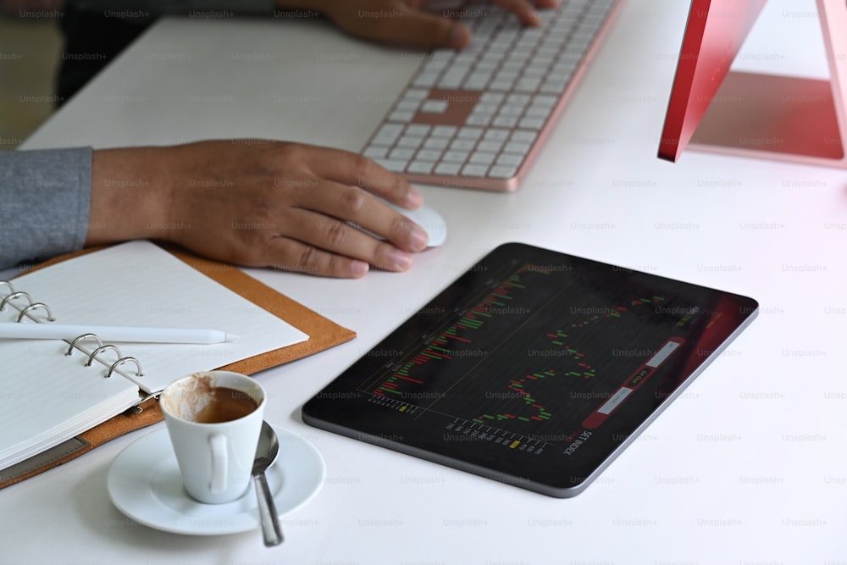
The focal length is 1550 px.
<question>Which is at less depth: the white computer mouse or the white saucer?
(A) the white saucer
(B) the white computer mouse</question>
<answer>A</answer>
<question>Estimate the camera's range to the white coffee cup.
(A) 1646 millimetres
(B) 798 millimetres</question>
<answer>B</answer>
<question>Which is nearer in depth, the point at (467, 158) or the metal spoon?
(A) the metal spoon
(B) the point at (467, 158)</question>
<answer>A</answer>
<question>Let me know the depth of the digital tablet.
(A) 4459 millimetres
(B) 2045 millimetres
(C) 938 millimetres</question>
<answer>C</answer>
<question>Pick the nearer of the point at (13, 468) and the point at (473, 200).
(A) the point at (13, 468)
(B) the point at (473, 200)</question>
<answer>A</answer>
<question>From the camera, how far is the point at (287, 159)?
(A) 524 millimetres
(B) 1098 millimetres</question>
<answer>B</answer>
